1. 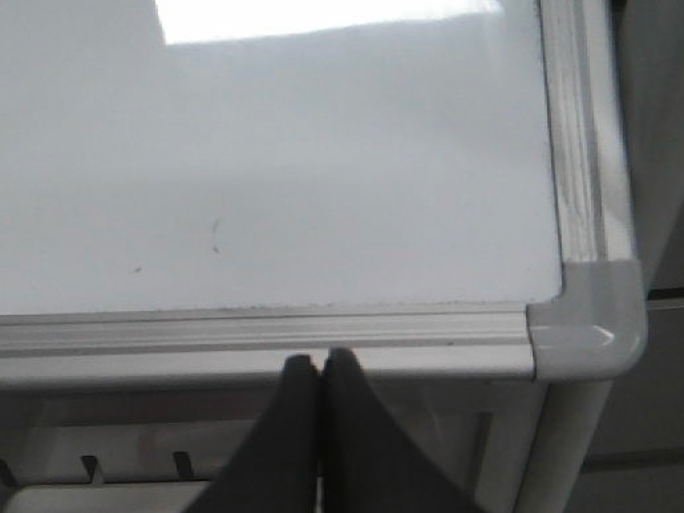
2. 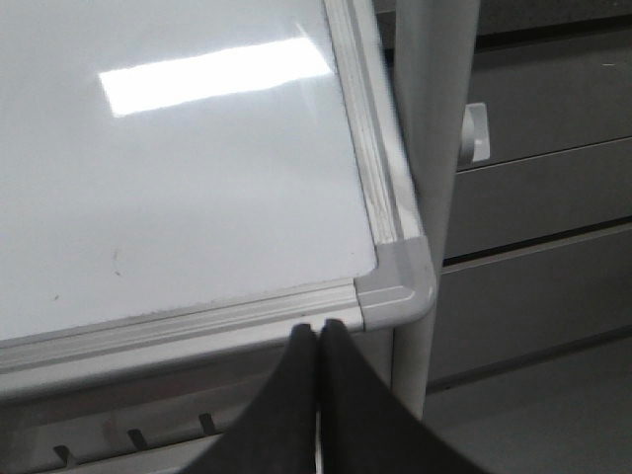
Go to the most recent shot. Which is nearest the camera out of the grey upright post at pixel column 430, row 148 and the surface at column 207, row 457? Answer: The surface at column 207, row 457.
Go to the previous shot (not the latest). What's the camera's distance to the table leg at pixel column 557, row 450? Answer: 272 millimeters.
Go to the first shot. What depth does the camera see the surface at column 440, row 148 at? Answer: 190 millimeters.
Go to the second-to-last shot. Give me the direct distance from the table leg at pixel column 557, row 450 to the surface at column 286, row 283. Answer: 153 millimeters.
